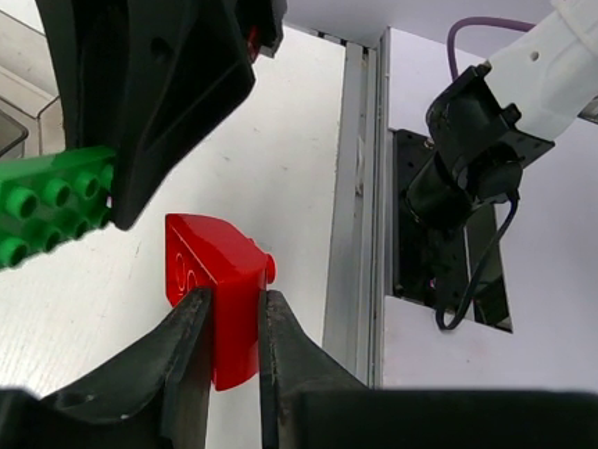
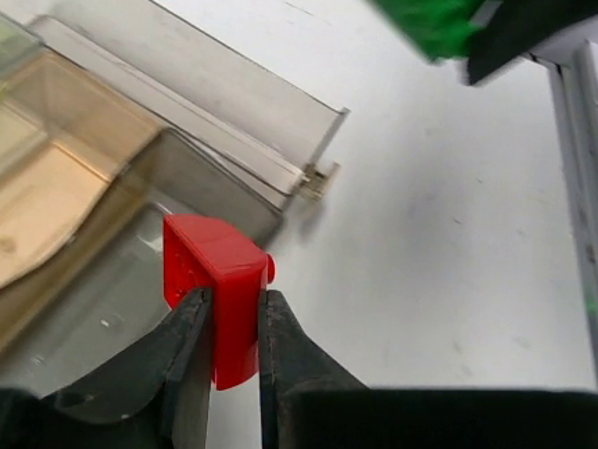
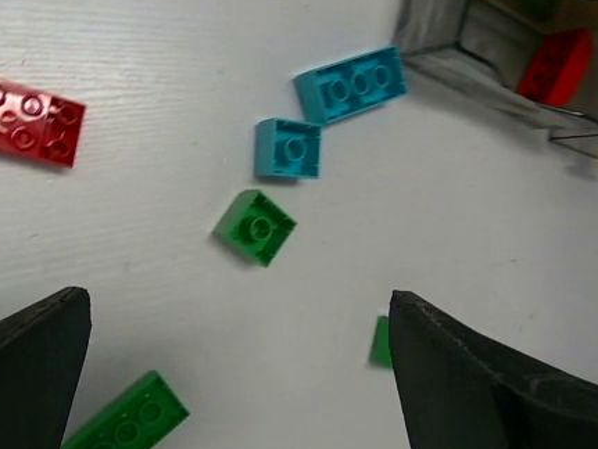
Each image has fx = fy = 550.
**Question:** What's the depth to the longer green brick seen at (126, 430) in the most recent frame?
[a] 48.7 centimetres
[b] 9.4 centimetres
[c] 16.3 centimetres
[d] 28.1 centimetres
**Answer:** [d]

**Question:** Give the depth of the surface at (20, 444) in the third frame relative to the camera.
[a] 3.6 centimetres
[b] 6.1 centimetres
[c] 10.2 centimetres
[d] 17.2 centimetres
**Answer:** [c]

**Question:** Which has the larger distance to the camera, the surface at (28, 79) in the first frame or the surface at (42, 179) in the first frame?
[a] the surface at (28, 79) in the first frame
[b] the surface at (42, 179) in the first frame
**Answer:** [a]

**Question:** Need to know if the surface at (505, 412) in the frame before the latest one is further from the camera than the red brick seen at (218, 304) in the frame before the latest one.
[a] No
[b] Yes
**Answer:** [a]

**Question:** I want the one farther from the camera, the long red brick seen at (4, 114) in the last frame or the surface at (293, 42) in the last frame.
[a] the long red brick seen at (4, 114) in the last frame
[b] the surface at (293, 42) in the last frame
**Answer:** [b]

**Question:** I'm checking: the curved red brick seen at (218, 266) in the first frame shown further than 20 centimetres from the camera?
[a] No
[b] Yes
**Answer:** [a]

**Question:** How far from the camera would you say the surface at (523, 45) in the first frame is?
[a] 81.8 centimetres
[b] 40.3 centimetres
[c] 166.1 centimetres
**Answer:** [b]

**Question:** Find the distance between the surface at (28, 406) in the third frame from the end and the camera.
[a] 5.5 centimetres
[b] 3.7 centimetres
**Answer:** [b]

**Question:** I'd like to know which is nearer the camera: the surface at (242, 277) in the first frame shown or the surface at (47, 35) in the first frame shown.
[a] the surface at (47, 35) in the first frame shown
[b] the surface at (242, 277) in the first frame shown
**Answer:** [b]

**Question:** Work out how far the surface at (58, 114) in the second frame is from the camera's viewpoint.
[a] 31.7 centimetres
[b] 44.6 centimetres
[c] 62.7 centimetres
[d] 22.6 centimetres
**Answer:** [a]

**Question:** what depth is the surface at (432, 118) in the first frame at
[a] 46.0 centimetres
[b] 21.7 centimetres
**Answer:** [a]

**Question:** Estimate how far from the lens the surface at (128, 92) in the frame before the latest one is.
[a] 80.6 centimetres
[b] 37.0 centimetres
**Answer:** [b]

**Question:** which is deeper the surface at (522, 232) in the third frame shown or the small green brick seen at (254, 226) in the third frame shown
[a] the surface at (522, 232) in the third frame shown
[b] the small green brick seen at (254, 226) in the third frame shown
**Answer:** [a]

